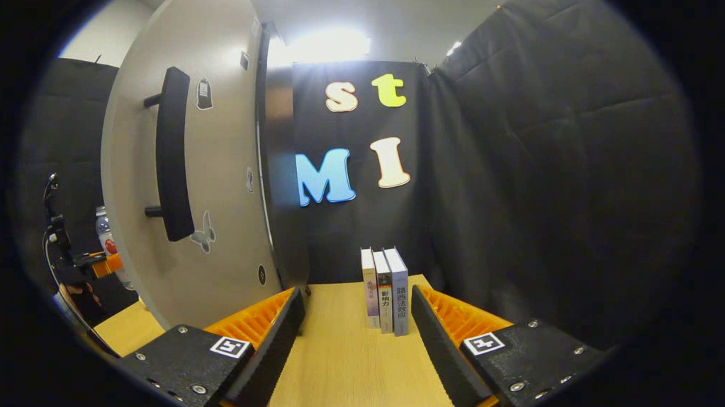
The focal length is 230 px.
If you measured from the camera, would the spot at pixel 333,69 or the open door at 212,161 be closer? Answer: The nearer one is the open door at 212,161.
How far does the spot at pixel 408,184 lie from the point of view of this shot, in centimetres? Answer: That's 113.0 cm.
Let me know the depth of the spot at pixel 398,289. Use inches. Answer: Roughly 20.0 in.
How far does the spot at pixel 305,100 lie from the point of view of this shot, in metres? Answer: Around 1.132 m.
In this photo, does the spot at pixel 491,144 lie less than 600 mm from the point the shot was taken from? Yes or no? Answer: no
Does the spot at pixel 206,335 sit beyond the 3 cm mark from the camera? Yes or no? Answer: yes
